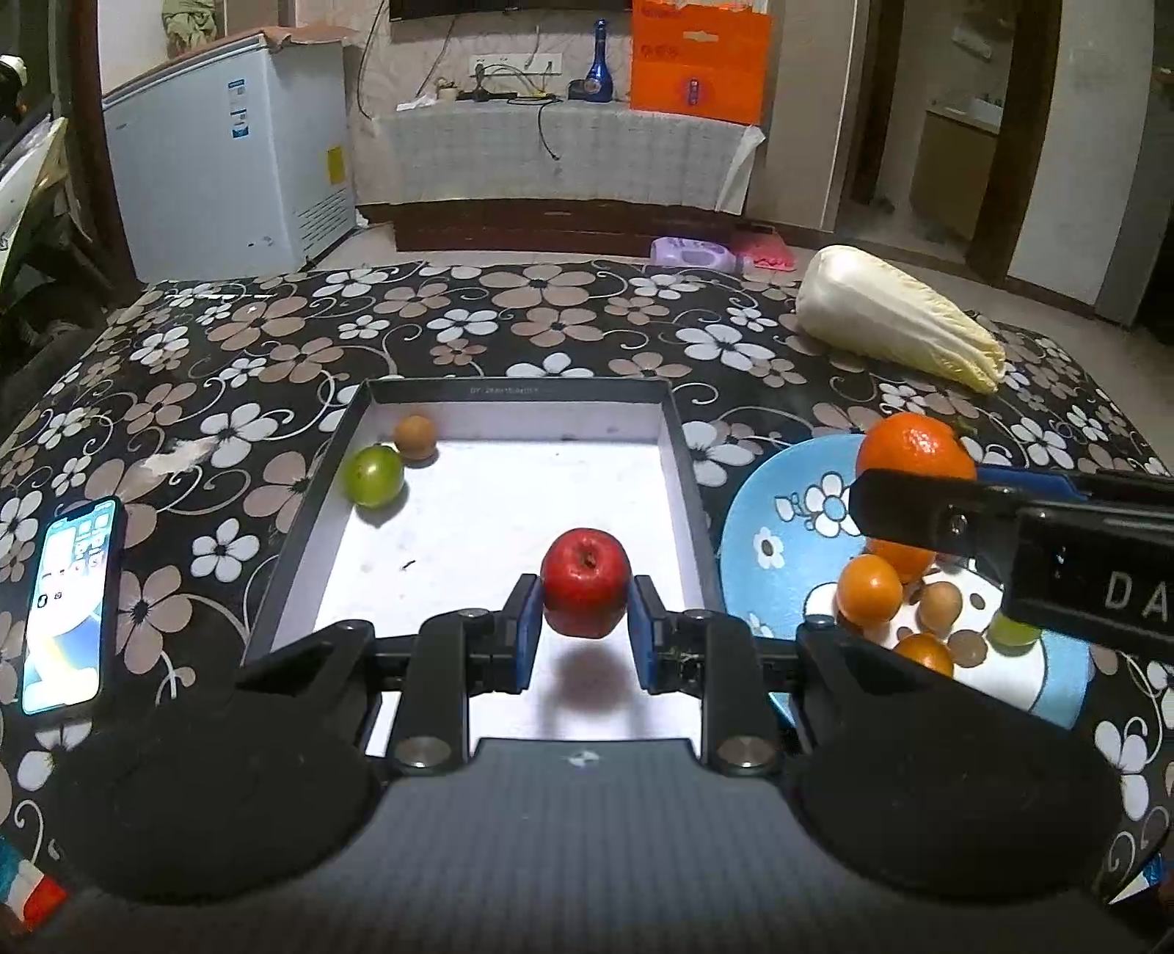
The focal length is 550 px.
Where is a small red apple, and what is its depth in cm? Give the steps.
Position in the image: (585, 581)
Opposite edges: (577, 637), (592, 528)
Apparent size = sqrt((592 - 577)**2 + (637 - 528)**2) = 110 px
Real size ~ 3.3 cm
Distance from the camera = focal length * real size / apparent size = 550 * 3.3 / 110 = 16.5 cm
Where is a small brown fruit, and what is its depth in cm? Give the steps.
Position in the image: (414, 436)
Opposite edges: (414, 414), (414, 461)
Apparent size = 461 - 414 = 47 px
Real size ~ 2.7 cm
Distance from the camera = focal length * real size / apparent size = 550 * 2.7 / 47 = 31.6 cm
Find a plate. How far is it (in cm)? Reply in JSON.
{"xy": [777, 529], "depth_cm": 26.0}
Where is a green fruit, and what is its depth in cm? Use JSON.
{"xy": [374, 475], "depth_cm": 25.9}
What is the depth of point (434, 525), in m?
0.27
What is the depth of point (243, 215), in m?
1.42
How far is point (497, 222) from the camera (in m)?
1.69
